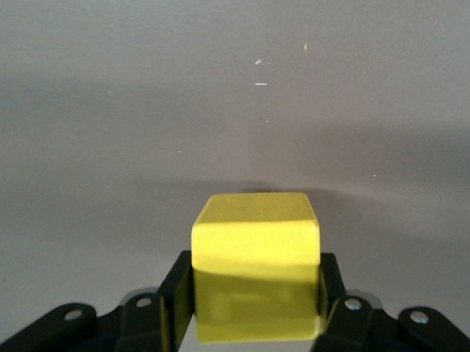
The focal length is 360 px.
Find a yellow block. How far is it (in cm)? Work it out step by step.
Position in the image: (256, 240)
Edge pixels: (193, 269), (318, 265)
Size in pixels = √((318 - 193)² + (269 - 265)²) = 125 px
True size ≈ 4.8 cm
Distance from the camera = focal length · true size / size in pixels = 360 · 4.8 / 125 = 13.8 cm
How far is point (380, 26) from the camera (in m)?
0.192
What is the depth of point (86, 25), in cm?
20.4
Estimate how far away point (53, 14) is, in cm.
20.4
